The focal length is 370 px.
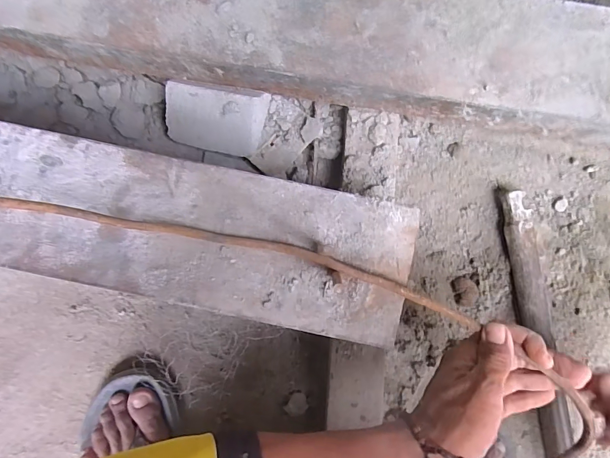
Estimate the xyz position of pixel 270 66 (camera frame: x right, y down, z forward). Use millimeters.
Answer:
(-35, -165, 378)

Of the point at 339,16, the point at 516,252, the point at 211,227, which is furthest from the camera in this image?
the point at 516,252

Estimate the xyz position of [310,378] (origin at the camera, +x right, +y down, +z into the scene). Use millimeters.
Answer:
(7, 180, 453)

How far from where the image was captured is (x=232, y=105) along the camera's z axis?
1.338ft

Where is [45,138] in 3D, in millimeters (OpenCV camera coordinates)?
(-225, -78, 316)

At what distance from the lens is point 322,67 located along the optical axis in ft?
1.240

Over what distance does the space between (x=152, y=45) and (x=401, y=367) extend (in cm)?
45.4

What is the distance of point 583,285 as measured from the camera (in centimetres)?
47.0

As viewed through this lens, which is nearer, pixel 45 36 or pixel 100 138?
pixel 45 36

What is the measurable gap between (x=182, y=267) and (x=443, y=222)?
1.050ft

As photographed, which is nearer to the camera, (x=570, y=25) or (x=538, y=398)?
(x=538, y=398)

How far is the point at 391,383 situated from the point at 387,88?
336 mm

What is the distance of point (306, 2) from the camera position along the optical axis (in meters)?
0.384

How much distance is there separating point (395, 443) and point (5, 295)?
481 millimetres

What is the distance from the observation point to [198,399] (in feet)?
1.460

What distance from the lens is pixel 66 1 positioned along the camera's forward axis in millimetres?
378

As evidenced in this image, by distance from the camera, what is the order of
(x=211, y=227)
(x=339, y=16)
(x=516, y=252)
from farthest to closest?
(x=516, y=252), (x=339, y=16), (x=211, y=227)

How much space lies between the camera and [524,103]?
37.8 cm

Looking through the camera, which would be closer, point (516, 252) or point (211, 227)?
point (211, 227)

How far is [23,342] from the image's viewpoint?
45.3cm

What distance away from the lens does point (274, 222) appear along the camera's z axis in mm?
315

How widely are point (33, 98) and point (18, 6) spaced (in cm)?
12.7

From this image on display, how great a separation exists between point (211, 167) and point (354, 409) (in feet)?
0.983
